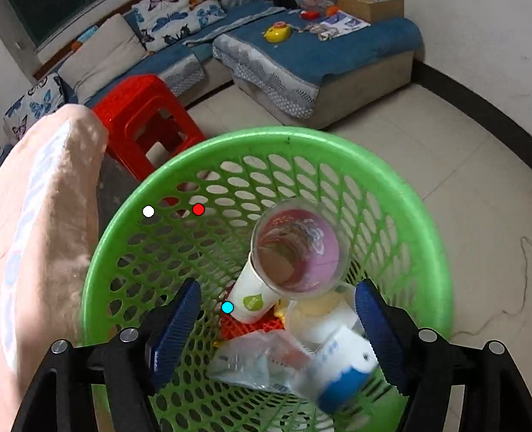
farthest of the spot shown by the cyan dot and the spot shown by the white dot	The spot shown by the cyan dot.
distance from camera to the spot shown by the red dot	0.266 m.
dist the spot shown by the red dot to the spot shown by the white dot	0.055 m.
